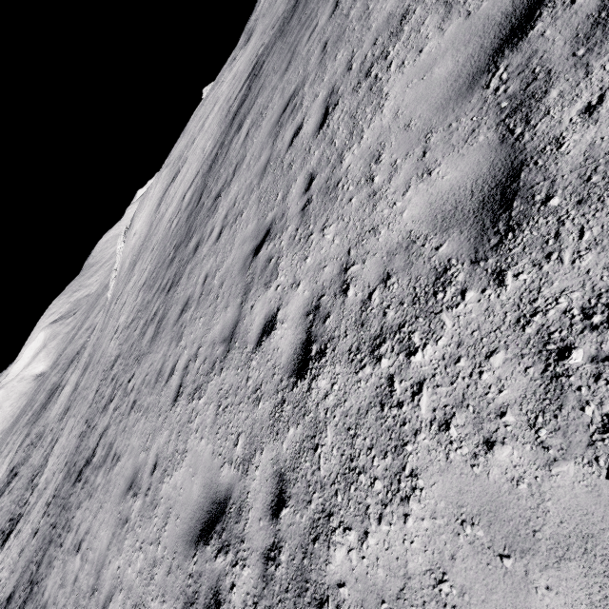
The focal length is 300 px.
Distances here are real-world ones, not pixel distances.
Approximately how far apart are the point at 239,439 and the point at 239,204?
575 centimetres

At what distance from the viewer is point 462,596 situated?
158 centimetres

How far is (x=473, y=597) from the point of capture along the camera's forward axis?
155 centimetres

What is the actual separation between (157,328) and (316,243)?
8.34 metres

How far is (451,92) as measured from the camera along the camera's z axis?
2912 millimetres

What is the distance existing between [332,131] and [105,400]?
15209 mm

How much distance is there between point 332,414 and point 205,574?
2526 mm

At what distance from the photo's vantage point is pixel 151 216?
100ft

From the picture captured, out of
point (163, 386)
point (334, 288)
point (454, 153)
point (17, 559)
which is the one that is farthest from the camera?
point (17, 559)

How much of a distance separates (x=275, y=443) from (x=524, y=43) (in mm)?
4198

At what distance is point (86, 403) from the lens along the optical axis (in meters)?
19.8

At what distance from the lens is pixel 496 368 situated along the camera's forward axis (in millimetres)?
1822

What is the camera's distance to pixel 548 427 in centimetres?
155

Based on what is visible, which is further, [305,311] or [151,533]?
[151,533]

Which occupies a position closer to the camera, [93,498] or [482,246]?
[482,246]

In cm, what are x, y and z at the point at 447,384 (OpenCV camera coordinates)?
(95, 53, 202)

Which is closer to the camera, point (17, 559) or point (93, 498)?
point (93, 498)

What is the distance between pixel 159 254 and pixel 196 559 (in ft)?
53.5

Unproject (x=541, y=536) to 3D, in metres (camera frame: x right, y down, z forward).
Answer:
(1.12, 1.09, 1.43)

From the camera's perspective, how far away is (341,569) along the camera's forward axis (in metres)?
2.16

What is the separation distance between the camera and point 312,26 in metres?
8.14

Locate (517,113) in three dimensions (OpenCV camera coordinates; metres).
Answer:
(1.60, -1.43, 2.29)

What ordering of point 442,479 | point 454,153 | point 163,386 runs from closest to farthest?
point 442,479 < point 454,153 < point 163,386
